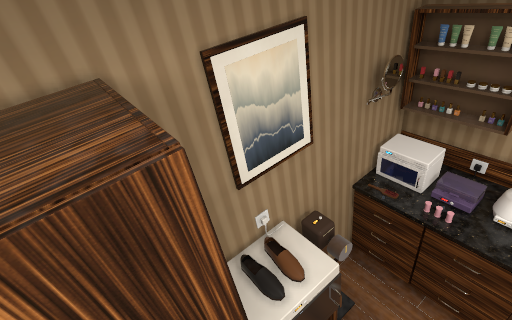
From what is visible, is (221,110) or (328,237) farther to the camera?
(328,237)

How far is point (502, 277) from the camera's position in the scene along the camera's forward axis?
4.651ft

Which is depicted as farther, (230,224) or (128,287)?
(230,224)

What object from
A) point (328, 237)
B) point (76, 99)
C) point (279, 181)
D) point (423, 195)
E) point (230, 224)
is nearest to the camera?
point (76, 99)

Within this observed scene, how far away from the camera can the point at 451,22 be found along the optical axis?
1560 millimetres

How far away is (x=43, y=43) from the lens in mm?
684

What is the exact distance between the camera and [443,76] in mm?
1667

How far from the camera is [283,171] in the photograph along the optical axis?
1451 millimetres

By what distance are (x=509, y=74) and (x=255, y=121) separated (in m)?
1.404

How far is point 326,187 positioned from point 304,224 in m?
0.311

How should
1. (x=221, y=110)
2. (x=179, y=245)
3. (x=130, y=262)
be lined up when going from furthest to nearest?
1. (x=221, y=110)
2. (x=179, y=245)
3. (x=130, y=262)

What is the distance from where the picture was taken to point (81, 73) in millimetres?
755

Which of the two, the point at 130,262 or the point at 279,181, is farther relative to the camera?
the point at 279,181

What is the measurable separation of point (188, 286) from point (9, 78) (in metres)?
0.659

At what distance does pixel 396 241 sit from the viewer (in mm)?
1907

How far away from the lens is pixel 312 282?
4.167 ft

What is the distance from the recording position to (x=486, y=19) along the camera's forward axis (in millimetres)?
1437

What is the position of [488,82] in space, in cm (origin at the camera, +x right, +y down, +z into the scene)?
(130.2, -43.4, 155.5)

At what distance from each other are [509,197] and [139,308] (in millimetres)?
1826

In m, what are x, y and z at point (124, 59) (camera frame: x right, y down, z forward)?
(-0.381, -0.291, 0.805)

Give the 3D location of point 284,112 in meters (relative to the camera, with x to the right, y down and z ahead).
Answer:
(0.129, -0.215, 1.258)

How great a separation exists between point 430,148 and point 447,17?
763 millimetres

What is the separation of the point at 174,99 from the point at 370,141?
4.723 feet
